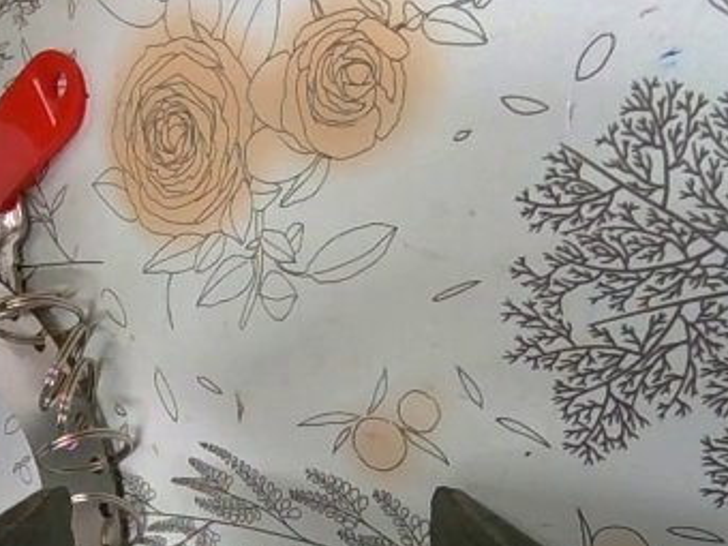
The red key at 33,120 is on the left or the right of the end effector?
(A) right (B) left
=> (B) left
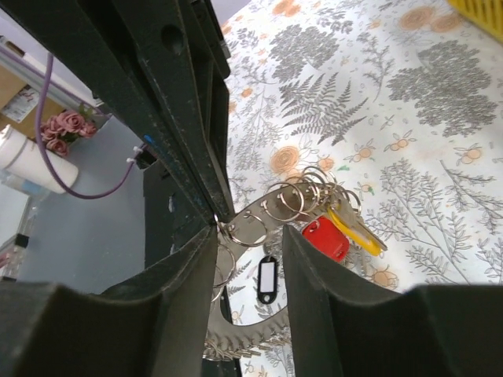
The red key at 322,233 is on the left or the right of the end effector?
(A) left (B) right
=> (B) right
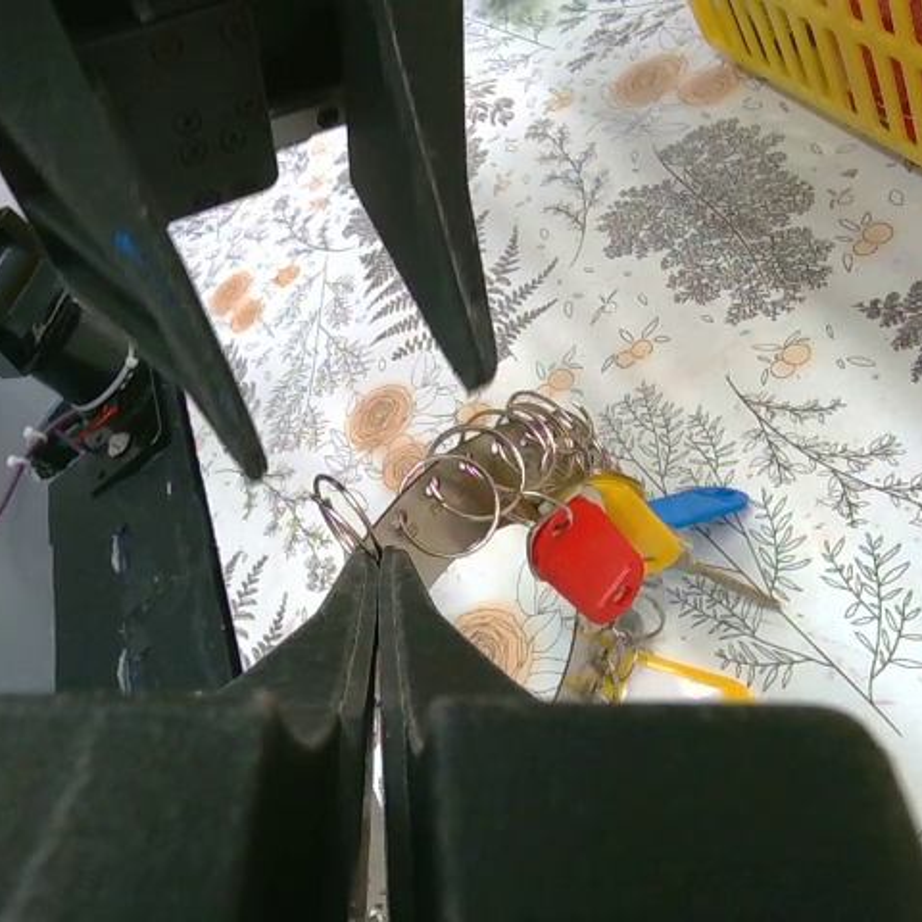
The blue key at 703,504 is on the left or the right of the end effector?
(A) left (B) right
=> (B) right
